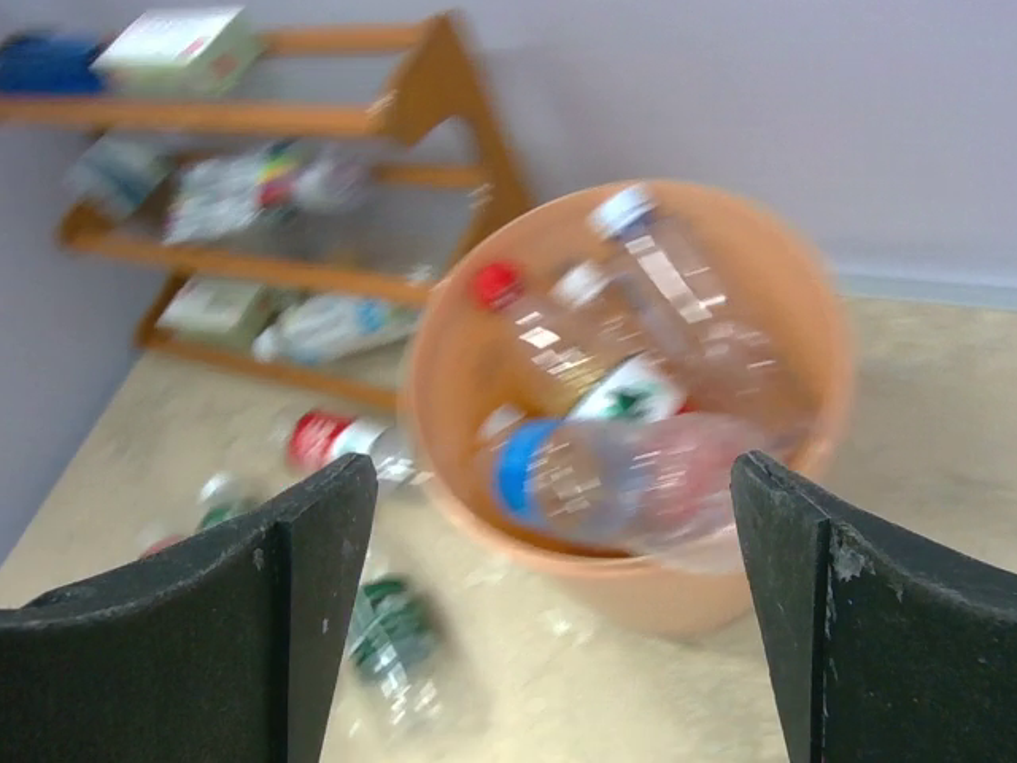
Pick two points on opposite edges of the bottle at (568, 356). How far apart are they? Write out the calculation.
Real size: about 5.7 cm
Endpoints: (536, 403), (588, 327)
Size in pixels = sqrt((588 - 536)^2 + (403 - 327)^2) = 92 px
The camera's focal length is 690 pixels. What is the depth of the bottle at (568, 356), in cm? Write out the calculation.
Depth = focal length * real size / size in pixels = 690 * 5.7 / 92 = 42.8 cm
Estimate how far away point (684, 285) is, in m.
0.401
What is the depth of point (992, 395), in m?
0.541
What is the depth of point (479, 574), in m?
0.582
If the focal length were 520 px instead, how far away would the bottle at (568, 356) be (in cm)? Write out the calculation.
Depth = focal length * real size / size in pixels = 520 * 5.7 / 92 = 32.2 cm
